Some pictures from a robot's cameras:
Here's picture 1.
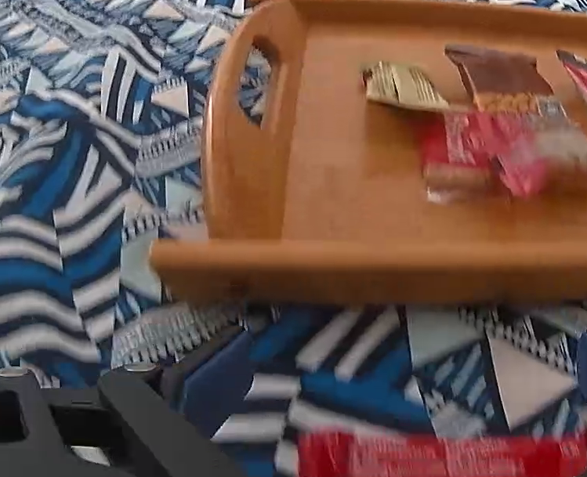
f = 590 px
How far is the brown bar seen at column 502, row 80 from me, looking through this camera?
~28.2 cm
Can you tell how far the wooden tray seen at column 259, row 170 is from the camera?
~24.0 cm
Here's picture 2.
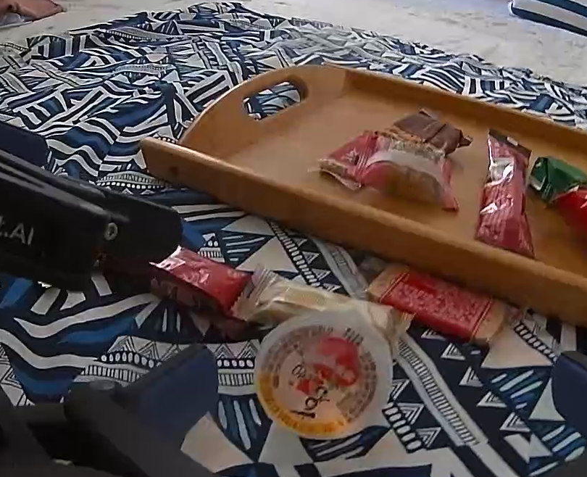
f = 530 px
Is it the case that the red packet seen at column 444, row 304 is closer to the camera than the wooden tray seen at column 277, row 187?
Yes
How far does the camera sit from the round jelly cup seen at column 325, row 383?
~18.5 cm
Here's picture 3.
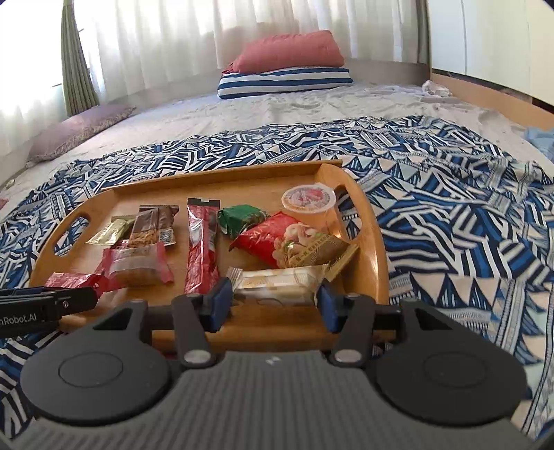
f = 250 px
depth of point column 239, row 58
~108.9 cm
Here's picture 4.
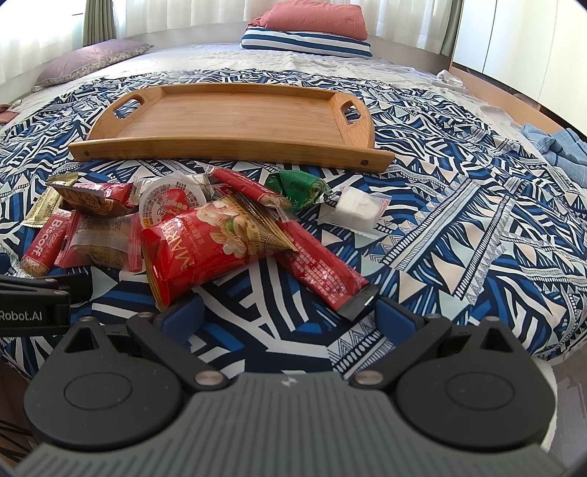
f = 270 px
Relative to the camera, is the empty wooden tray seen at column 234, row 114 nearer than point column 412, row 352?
No
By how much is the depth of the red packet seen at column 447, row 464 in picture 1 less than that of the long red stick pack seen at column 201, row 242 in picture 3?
7.5 cm
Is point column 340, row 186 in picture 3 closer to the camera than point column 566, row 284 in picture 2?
No
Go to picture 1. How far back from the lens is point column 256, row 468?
~16.1 cm
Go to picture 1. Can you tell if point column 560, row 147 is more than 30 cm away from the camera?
No
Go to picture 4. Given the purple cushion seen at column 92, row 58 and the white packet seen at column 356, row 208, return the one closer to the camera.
The white packet
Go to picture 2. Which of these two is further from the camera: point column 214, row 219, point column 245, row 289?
Point column 214, row 219
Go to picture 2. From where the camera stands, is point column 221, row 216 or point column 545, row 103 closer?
Point column 221, row 216
